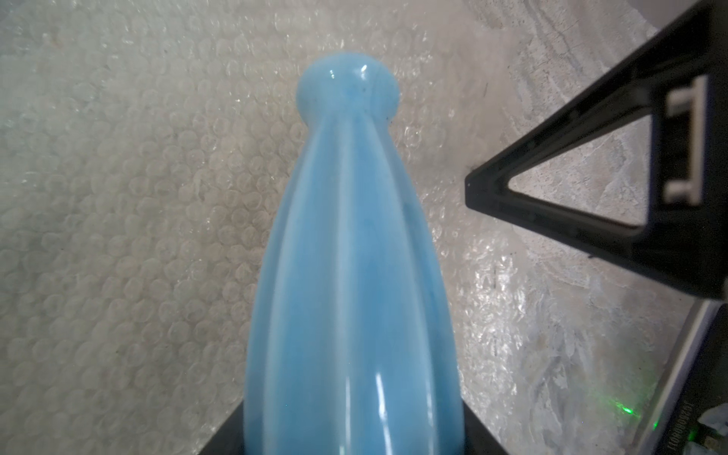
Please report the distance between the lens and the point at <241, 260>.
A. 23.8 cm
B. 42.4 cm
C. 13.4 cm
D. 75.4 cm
C
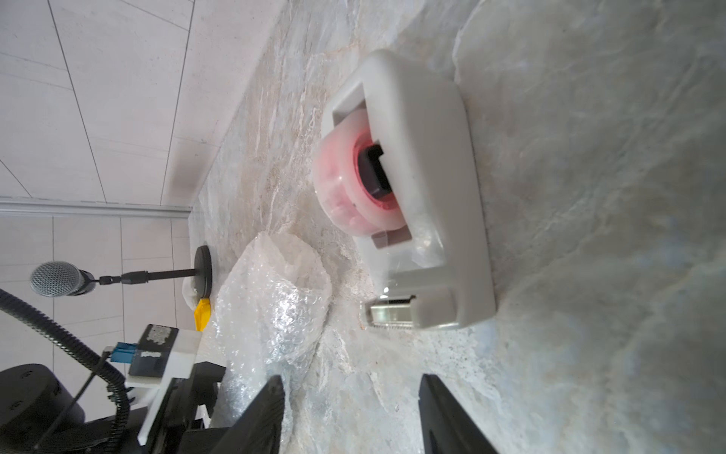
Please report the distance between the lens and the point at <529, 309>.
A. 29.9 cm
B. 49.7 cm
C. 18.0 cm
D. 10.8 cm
D
